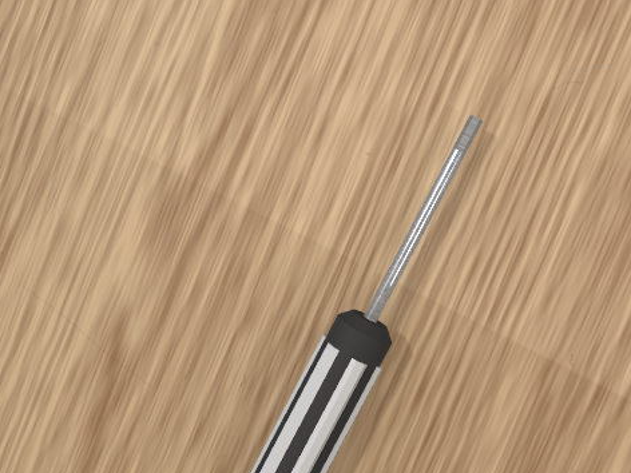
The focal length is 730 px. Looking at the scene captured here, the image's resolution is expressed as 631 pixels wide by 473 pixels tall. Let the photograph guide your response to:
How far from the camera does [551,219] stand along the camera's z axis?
0.651 feet

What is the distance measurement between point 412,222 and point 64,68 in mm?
114

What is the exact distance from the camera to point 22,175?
0.23 metres

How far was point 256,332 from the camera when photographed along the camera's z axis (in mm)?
214

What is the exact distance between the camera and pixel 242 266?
0.21 meters

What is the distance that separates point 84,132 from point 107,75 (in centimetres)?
1.8

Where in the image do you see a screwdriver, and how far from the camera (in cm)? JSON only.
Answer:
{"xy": [328, 394], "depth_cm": 19.2}

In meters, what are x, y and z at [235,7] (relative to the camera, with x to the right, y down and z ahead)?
(-0.023, -0.067, 0.213)

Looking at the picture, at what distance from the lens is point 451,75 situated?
203 mm

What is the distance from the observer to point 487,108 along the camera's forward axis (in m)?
0.20

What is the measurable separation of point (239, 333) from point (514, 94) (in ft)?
0.34

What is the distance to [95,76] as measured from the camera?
22.1cm

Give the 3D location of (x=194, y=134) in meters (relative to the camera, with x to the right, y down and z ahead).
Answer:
(-0.035, -0.030, 0.216)

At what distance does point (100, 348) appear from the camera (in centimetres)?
22.2
